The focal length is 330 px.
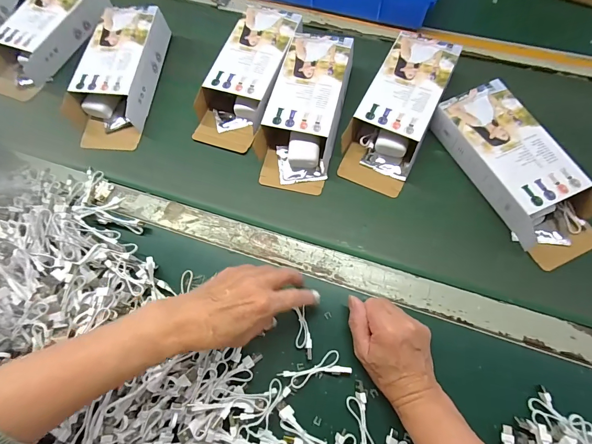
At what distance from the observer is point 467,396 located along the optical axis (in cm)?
35.8

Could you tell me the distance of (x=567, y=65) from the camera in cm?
54.0

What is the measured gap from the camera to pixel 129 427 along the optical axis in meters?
0.335

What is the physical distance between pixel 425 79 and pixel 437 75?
0.065 ft

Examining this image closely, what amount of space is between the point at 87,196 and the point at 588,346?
65.9cm

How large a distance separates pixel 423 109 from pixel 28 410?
52.3cm

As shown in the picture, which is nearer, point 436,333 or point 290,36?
point 436,333

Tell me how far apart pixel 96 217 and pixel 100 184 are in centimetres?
6.5

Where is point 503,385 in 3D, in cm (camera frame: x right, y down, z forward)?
(22.9, 18.0, 36.3)

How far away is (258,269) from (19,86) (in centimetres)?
56.0

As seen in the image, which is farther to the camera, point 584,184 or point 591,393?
point 584,184

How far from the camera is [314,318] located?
418mm

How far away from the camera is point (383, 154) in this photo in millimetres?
490

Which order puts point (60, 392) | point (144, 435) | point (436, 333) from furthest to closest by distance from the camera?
1. point (436, 333)
2. point (144, 435)
3. point (60, 392)

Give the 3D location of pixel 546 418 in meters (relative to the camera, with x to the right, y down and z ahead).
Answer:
(0.257, 0.201, 0.338)

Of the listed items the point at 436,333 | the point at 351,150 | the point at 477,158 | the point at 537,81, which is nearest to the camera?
the point at 436,333

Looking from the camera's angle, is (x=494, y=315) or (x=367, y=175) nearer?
(x=494, y=315)

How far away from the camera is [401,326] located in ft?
1.106

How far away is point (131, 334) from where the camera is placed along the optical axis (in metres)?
0.271

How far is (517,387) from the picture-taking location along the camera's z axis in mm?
360

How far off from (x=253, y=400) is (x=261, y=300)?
4.82 inches

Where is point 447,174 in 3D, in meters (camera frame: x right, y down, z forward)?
(0.223, -0.070, 0.485)

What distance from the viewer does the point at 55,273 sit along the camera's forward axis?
0.361m
